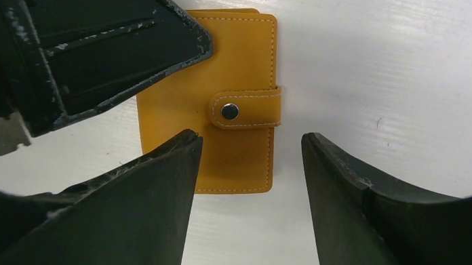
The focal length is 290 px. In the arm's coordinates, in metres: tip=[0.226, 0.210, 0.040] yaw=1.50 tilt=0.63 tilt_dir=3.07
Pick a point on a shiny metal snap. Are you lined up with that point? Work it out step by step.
Shiny metal snap: at (230, 110)
Where the gripper would land if lowered straight down: (250, 128)
Error right in the picture ≈ -0.011 m
Error up in the picture ≈ 0.011 m
Picture right, in the arm's axes = (cos(yaw), sin(yaw)) = (cos(1.50), sin(1.50)) = (0.071, 0.997)
Picture up, in the arm's axes = (-sin(yaw), cos(yaw)) = (-0.997, 0.071)
Move = error right · picture right + error up · picture up = -0.011 · (0.071, 0.997) + 0.011 · (-0.997, 0.071) = (-0.012, -0.010) m
Goal = tip + move = (0.226, 0.210) + (-0.012, -0.010) = (0.214, 0.200) m
Distance to move = √((-0.012)² + (-0.010)²) = 0.016 m
Lined up (within 0.02 m)? 0.016 < 0.02, so yes
